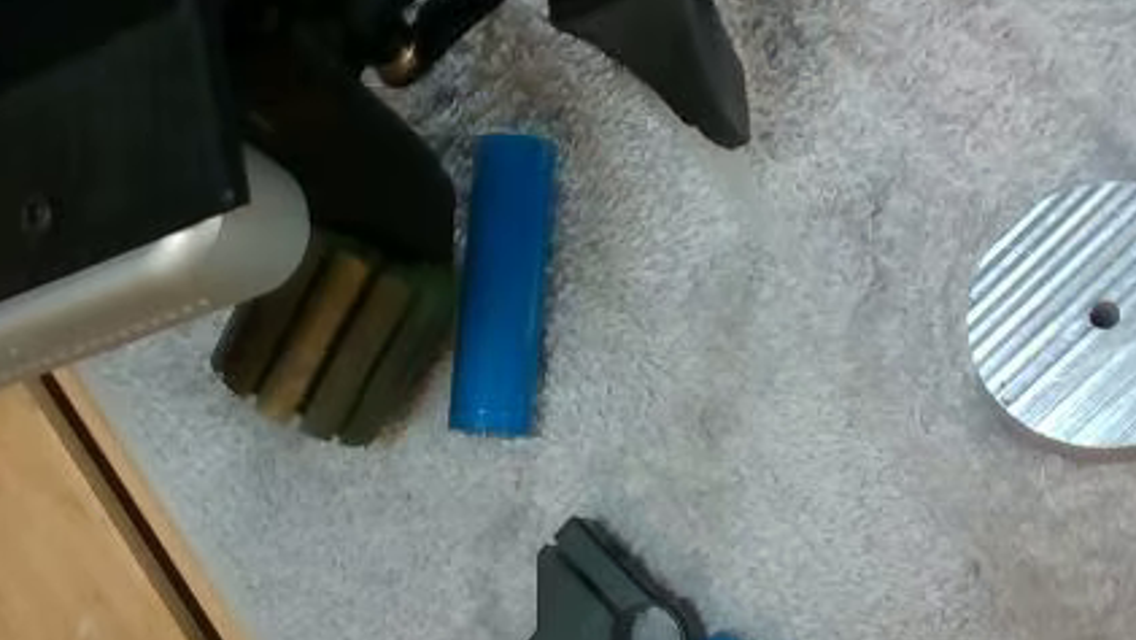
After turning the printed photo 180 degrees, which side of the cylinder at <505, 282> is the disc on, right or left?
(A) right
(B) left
B
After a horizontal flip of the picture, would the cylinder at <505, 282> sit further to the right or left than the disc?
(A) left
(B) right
B
